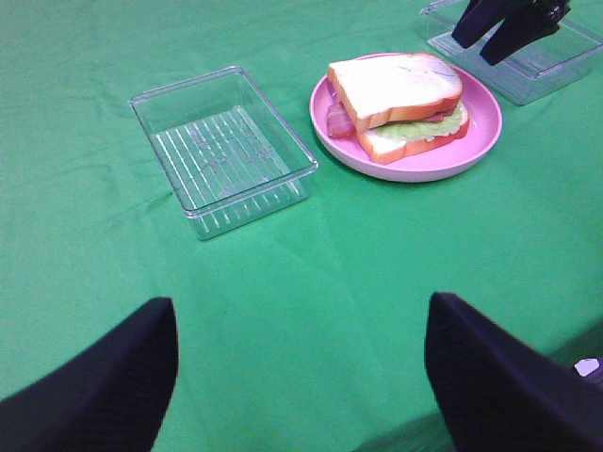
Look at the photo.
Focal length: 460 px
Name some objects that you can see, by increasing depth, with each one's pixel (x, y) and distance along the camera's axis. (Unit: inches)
- sandwich: [397, 106], 18.9 in
- pink plate: [459, 155], 19.9 in

